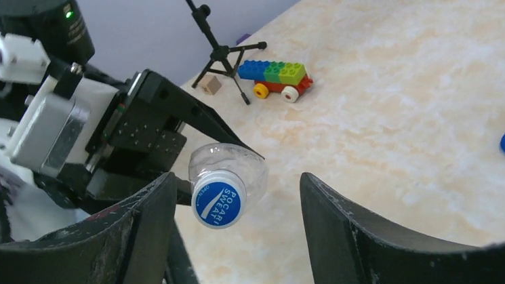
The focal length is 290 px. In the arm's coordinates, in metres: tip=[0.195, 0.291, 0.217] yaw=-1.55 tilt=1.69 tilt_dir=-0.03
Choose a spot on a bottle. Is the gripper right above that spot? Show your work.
Bottle: pixel (215, 175)
Where the gripper would land: below the picture
Offset right in the picture ≈ -0.016 m
Offset up in the picture ≈ 0.009 m
Picture right, in the arm's axes = (cos(yaw), sin(yaw)) = (cos(-1.55), sin(-1.55)) = (0.021, -1.000)
Picture up, in the arm's axes = (-sin(yaw), cos(yaw)) = (1.000, 0.021)
Move = offset right × picture right + offset up × picture up = -0.016 × (0.021, -1.000) + 0.009 × (1.000, 0.021) = (0.009, 0.016) m
New position = tip + move = (0.195, 0.291) + (0.009, 0.016) = (0.204, 0.307) m
Length of the move = √(0.009² + 0.016²) = 0.018 m
Lined up (within 0.02 m)? 0.018 < 0.02, so yes
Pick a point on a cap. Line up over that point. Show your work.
Cap: pixel (219, 193)
Where the gripper would land: below the picture
Offset right in the picture ≈ -0.015 m
Offset up in the picture ≈ 0.000 m
Picture right, in the arm's axes = (cos(yaw), sin(yaw)) = (cos(-1.55), sin(-1.55)) = (0.021, -1.000)
Picture up, in the arm's axes = (-sin(yaw), cos(yaw)) = (1.000, 0.021)
Move = offset right × picture right + offset up × picture up = -0.015 × (0.021, -1.000) + 0.000 × (1.000, 0.021) = (0.000, 0.015) m
New position = tip + move = (0.195, 0.291) + (0.000, 0.015) = (0.195, 0.306) m
Length of the move = √(0.000² + 0.015²) = 0.015 m
Lined up before moving (within 0.02 m)? 0.015 < 0.02, so yes
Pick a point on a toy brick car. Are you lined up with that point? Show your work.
Toy brick car: pixel (279, 77)
Where the gripper would land: below the picture
Offset right in the picture ≈ 0.002 m
Offset up in the picture ≈ 0.329 m
Picture right, in the arm's axes = (cos(yaw), sin(yaw)) = (cos(-1.55), sin(-1.55)) = (0.021, -1.000)
Picture up, in the arm's axes = (-sin(yaw), cos(yaw)) = (1.000, 0.021)
Move = offset right × picture right + offset up × picture up = 0.002 × (0.021, -1.000) + 0.329 × (1.000, 0.021) = (0.329, 0.005) m
New position = tip + move = (0.195, 0.291) + (0.329, 0.005) = (0.524, 0.296) m
Length of the move = √(0.329² + 0.005²) = 0.329 m
Lined up (within 0.02 m)? 0.329 ≥ 0.02, so no
